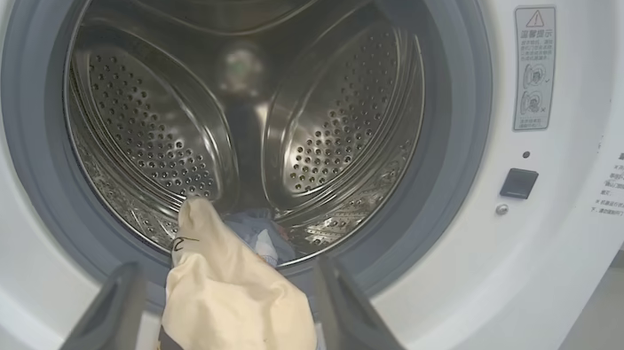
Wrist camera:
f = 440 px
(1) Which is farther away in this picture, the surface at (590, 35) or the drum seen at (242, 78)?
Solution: drum seen at (242, 78)
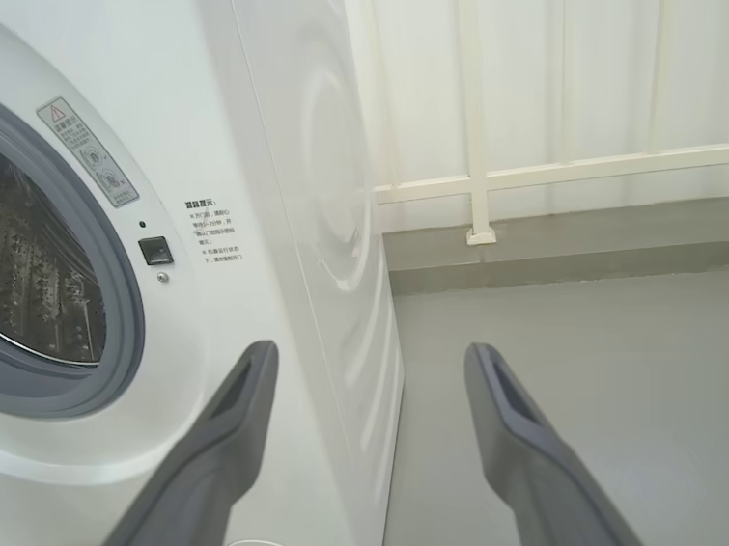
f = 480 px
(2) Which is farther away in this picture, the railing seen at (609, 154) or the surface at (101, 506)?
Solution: railing seen at (609, 154)
